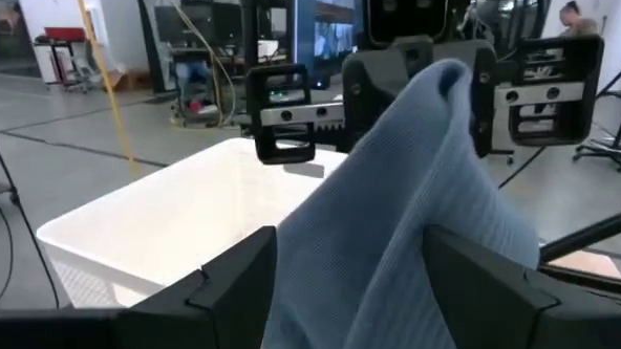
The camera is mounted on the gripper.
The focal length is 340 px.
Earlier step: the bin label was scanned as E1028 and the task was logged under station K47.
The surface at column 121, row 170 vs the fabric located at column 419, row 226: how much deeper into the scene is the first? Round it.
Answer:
~3.06m.
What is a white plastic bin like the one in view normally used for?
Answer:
It is normally used for holding, storing or carrying things.
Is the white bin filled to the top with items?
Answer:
No, the white bin is not filled to the top.
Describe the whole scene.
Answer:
A piece of blue fabric is bunched up close to the camera between two dark gripper fingers, with a white bin beside it. Black robotic hardware is visible above the cloth. Behind it is an indoor workspace with a grey floor, desks, screens and a person on the right.
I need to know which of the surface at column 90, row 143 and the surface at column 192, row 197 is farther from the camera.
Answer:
The surface at column 90, row 143.
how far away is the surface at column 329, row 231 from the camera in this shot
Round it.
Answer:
~0.12m.
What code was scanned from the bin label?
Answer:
The code scanned from the bin label was E1028.
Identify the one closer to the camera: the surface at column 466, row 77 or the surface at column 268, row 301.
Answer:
The surface at column 268, row 301.
